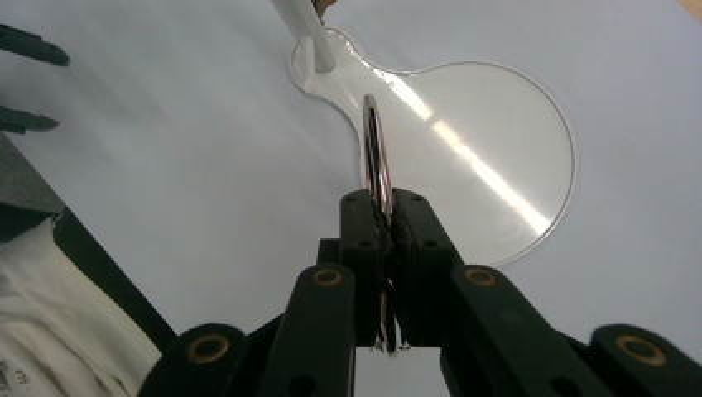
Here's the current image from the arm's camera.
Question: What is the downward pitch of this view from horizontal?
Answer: About 82 deg

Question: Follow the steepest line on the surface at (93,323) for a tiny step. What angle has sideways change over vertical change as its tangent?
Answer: About 62 deg

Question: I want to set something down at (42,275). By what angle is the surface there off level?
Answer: About 15 deg

